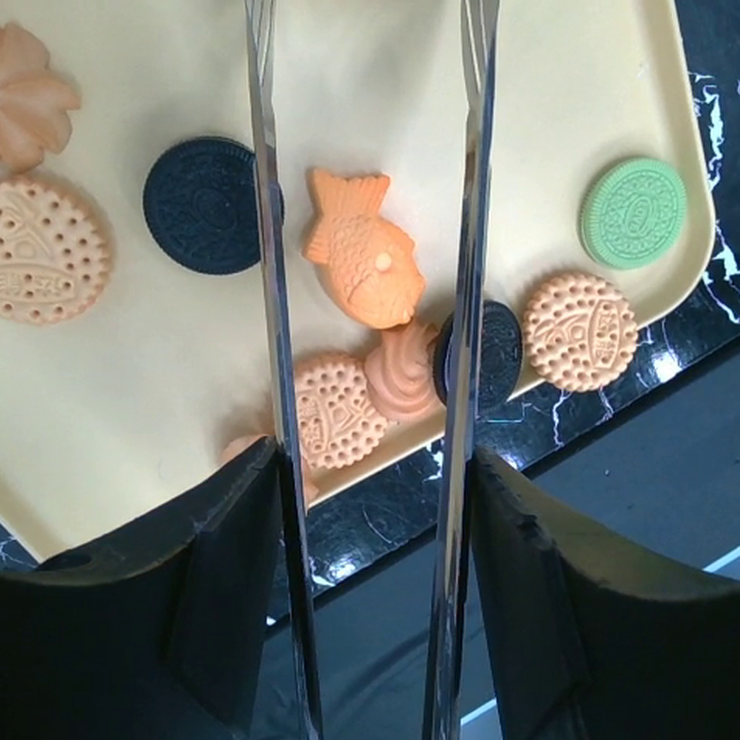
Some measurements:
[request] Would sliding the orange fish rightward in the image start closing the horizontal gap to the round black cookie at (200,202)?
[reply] no
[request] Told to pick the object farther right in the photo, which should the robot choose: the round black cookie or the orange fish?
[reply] the orange fish
